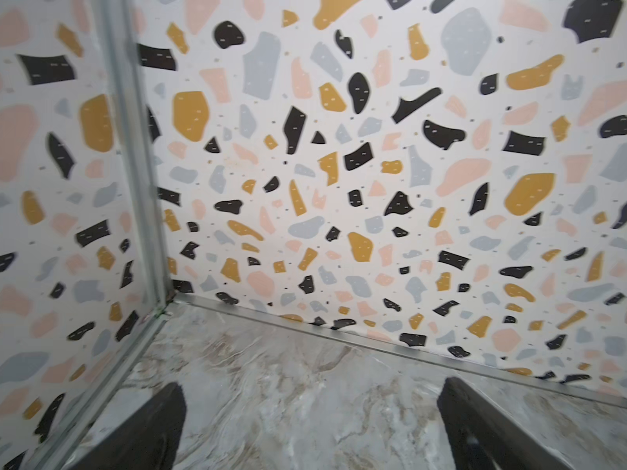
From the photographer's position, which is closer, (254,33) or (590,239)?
(254,33)

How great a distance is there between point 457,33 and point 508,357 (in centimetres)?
55.8

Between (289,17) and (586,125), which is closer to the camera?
(289,17)

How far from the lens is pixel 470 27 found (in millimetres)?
309

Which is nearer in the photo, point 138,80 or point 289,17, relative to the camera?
point 289,17

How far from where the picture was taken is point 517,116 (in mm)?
345

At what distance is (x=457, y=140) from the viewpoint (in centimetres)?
36.4

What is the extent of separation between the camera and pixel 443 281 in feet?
1.551

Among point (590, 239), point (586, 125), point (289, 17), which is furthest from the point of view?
point (590, 239)

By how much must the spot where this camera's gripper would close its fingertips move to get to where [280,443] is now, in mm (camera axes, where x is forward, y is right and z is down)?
(261, -44, 214)

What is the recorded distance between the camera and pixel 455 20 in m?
0.307

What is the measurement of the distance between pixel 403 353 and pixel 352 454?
0.707 feet

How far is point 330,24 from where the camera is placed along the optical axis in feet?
1.048

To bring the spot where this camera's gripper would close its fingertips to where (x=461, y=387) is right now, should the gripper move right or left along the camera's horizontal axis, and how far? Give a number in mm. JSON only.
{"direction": "right", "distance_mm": 49}

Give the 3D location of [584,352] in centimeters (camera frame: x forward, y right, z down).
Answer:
(51.0, 53.1, 21.6)

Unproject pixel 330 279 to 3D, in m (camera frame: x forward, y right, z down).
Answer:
(0.497, 0.033, 0.081)

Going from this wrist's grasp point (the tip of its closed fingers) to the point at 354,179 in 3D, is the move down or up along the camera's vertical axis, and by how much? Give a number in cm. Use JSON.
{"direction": "up", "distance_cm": 13.2}

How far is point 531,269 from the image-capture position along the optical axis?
0.443 meters

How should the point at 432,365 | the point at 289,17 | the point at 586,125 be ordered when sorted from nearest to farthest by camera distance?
the point at 289,17, the point at 586,125, the point at 432,365

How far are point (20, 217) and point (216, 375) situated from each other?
0.304m

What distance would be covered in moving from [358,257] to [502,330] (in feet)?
1.056

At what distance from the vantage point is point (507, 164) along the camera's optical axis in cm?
37.2

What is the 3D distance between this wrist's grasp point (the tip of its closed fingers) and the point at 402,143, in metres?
0.353

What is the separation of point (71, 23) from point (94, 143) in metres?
0.117

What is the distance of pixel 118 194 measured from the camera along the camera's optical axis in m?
0.395

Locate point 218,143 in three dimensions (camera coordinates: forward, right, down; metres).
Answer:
(0.396, -0.141, -0.126)

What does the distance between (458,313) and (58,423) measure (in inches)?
25.94
